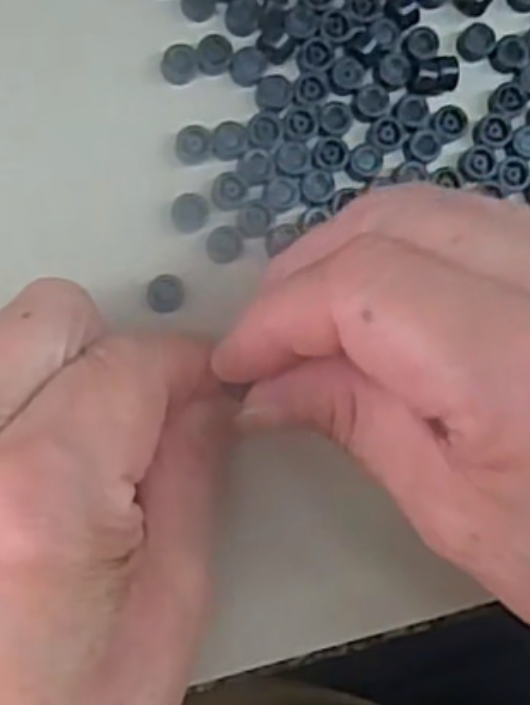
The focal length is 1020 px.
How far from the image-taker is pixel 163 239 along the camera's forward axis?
0.251 m

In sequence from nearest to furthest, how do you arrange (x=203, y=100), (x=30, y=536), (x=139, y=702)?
(x=30, y=536) → (x=139, y=702) → (x=203, y=100)

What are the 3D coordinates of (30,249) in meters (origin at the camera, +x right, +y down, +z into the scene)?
(-0.057, -0.025, 0.245)

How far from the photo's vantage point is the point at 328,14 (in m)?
0.261

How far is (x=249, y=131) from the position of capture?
0.837 feet

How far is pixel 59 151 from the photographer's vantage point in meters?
0.248

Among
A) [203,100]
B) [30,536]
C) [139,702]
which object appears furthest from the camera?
[203,100]

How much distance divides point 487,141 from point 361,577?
11.5 cm

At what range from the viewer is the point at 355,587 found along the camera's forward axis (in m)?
0.254

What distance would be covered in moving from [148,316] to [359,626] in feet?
0.302

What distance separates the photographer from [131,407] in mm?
190

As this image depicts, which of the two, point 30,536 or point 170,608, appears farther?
point 170,608

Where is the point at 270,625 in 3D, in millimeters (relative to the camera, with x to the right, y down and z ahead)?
(1, 67, 250)

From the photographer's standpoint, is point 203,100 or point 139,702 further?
point 203,100

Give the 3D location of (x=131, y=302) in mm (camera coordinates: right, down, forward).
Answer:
(-33, -12, 249)

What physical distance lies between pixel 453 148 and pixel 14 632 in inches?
6.52

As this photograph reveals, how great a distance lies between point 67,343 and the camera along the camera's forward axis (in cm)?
19.7

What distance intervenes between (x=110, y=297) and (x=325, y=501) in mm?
73

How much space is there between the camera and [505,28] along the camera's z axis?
0.274 m

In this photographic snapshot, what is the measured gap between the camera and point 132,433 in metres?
0.188

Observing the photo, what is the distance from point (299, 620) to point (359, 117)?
12.7 centimetres

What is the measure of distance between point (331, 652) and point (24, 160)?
142 millimetres

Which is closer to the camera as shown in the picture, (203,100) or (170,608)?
(170,608)
